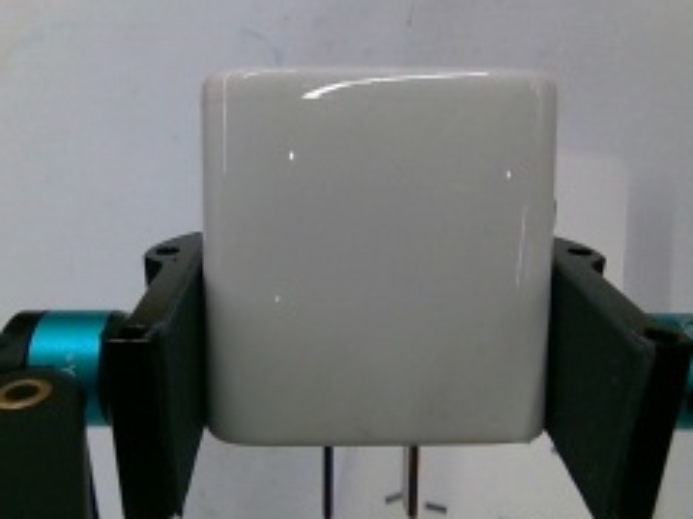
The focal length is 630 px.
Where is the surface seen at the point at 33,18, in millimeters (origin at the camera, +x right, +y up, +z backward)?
(-194, 149, -381)

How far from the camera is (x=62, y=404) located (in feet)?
0.22

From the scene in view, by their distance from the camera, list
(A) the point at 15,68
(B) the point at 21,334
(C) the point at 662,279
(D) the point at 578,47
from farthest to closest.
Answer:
(A) the point at 15,68 → (D) the point at 578,47 → (C) the point at 662,279 → (B) the point at 21,334

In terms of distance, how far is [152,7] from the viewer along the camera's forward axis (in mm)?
369

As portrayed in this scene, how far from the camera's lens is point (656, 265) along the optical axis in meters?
0.27

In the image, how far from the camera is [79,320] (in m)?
0.09

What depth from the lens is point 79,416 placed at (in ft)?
0.22

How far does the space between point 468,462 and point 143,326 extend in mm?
178

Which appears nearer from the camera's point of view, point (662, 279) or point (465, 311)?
point (465, 311)

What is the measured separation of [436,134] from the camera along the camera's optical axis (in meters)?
0.09

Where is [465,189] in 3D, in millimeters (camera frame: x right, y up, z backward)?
(16, 10, -89)

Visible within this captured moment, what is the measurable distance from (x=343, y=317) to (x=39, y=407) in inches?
1.62

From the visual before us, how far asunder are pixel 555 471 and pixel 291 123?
0.18m

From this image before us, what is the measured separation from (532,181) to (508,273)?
0.044 ft

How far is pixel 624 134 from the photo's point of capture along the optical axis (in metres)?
0.30

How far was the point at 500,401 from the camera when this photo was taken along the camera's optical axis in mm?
92

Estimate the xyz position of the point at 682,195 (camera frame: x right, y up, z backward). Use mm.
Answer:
(146, 28, -282)

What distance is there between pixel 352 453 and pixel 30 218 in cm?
20.9

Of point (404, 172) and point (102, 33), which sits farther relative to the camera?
point (102, 33)

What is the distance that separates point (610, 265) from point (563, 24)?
143 mm

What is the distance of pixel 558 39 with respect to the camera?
32.1 centimetres

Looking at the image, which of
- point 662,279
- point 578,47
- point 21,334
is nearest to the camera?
point 21,334
